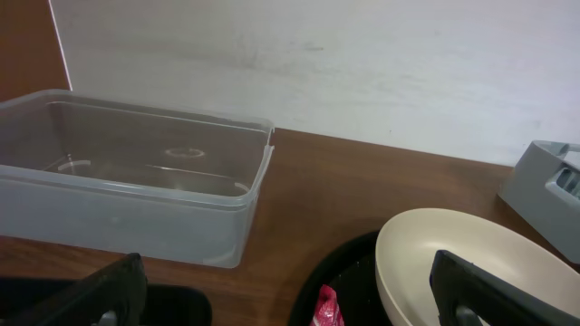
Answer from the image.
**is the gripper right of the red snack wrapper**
No

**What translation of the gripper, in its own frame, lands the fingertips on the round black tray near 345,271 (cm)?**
5.8 cm right / 16.6 cm down / 15.7 cm forward

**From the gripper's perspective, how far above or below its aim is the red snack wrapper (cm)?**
14.1 cm down

